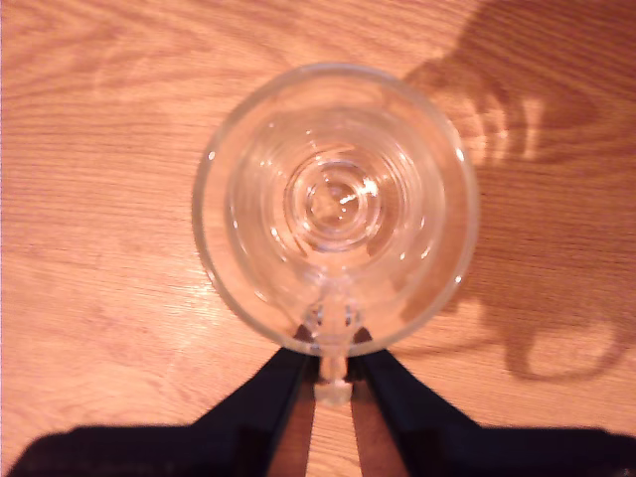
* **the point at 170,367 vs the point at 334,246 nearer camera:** the point at 334,246
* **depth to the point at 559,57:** 0.20 metres
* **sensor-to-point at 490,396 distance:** 0.22 metres
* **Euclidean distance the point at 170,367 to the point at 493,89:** 0.20 metres
